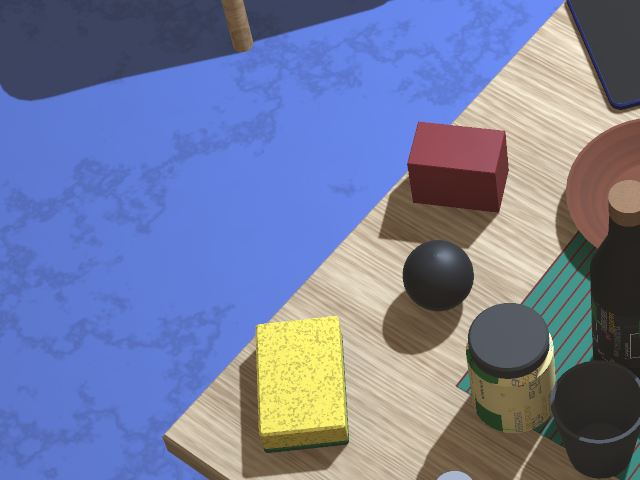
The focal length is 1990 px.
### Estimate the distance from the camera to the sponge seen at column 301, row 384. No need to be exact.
5 feet

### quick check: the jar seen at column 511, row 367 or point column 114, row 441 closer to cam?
the jar seen at column 511, row 367

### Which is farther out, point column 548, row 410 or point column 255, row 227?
point column 255, row 227

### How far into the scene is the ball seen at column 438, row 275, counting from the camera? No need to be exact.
5 feet

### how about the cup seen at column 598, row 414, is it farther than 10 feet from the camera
no

